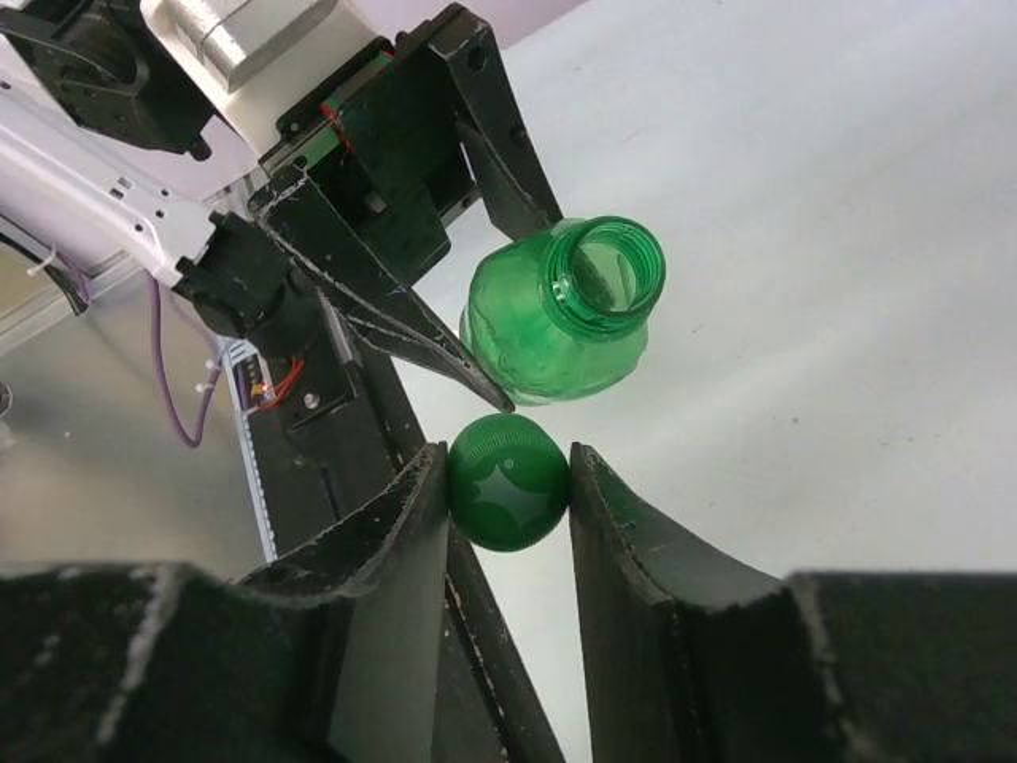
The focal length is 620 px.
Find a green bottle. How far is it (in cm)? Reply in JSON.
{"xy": [561, 326], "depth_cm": 17.3}
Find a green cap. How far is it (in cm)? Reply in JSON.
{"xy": [509, 482], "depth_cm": 13.6}
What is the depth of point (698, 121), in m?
0.602
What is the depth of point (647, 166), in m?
0.594
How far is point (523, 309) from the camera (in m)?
0.189
